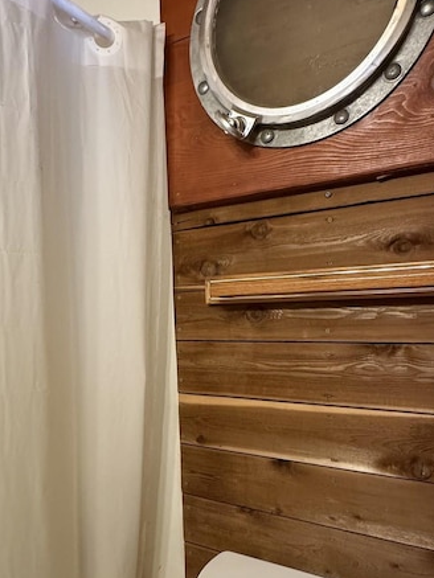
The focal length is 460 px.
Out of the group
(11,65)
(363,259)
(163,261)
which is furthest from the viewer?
(163,261)

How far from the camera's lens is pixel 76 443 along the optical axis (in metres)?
0.93

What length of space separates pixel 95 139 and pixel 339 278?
0.59m

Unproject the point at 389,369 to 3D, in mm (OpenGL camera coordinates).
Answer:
(310, -159, -919)

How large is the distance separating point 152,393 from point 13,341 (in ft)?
1.51

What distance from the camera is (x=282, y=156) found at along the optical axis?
3.28ft

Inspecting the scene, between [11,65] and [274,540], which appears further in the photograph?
[274,540]

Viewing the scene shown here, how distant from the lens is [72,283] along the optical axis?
3.19 ft

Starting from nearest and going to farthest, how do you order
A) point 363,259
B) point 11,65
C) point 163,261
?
point 11,65, point 363,259, point 163,261

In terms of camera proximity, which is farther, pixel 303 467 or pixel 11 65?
pixel 303 467

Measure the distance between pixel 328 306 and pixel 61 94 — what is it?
69 cm

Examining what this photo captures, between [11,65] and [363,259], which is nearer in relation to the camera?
[11,65]

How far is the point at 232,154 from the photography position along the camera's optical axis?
1.05 meters

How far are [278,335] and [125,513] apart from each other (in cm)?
53

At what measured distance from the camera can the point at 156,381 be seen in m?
1.15

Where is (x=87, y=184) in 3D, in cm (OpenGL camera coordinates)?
(-29, 22, -103)

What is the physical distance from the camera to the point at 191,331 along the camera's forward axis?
3.68 ft

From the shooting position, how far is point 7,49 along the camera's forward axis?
80cm

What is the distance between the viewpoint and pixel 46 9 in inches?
34.7

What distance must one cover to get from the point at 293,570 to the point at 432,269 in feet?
2.18

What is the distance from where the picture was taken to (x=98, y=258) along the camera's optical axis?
1.02 meters

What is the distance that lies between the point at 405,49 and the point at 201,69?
39 centimetres

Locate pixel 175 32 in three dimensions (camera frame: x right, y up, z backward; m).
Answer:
(-0.11, 0.56, -1.14)
